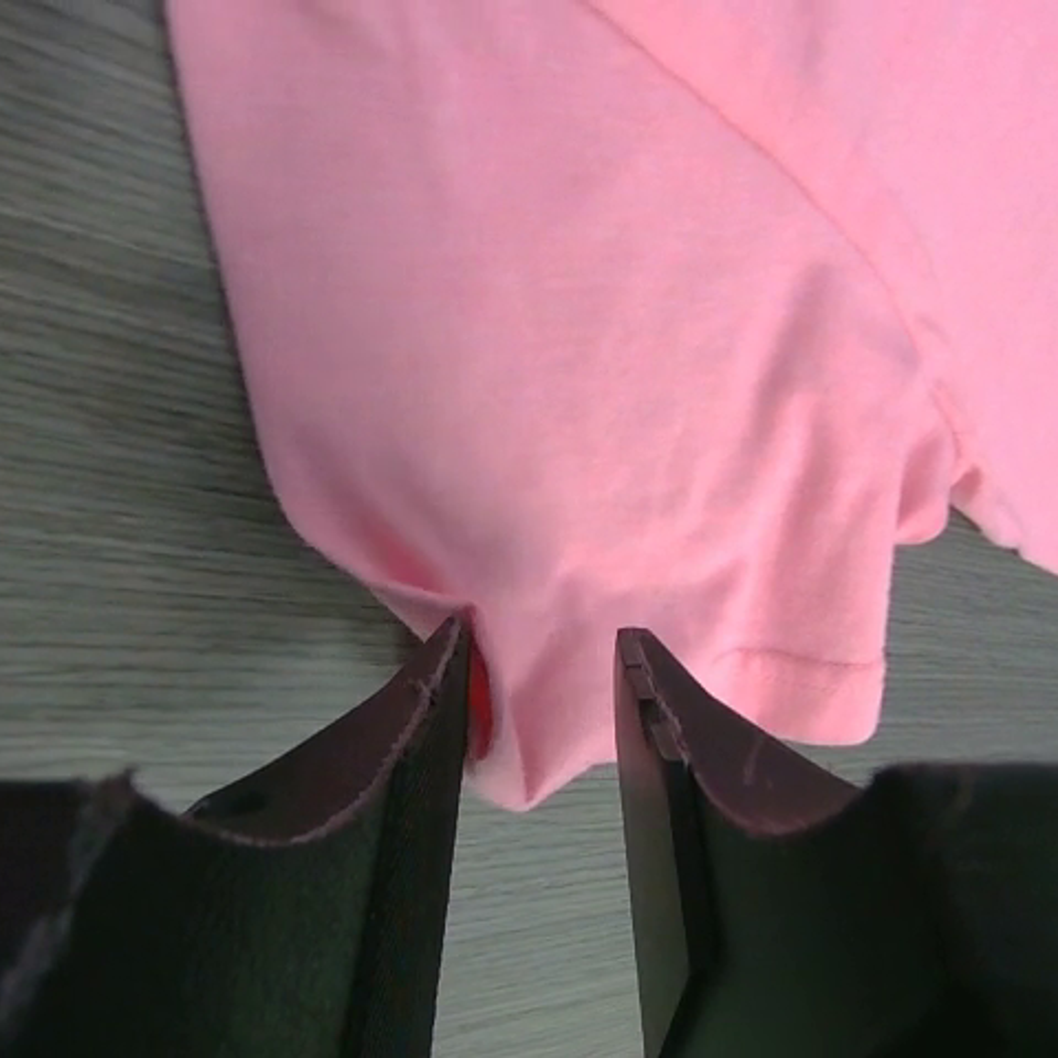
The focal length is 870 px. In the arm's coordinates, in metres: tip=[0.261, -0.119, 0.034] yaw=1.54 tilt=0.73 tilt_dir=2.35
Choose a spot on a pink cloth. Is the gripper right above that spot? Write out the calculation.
Pink cloth: pixel (644, 309)
Where the gripper would land: (496, 600)
Gap right in the picture ≈ 0.033 m
Gap up in the picture ≈ 0.051 m
Picture right, in the arm's axes = (cos(yaw), sin(yaw)) = (cos(1.54), sin(1.54)) = (0.031, 1.000)
Picture up, in the arm's axes = (-sin(yaw), cos(yaw)) = (-1.000, 0.031)
Move = gap right * picture right + gap up * picture up = 0.033 * (0.031, 1.000) + 0.051 * (-1.000, 0.031) = (-0.050, 0.035) m
Target = tip + move = (0.261, -0.119) + (-0.050, 0.035) = (0.211, -0.084) m
Distance to move = sqrt((-0.050)^2 + 0.035^2) = 0.061 m
Lined up (within 0.02 m)? 0.061 >= 0.02, so no
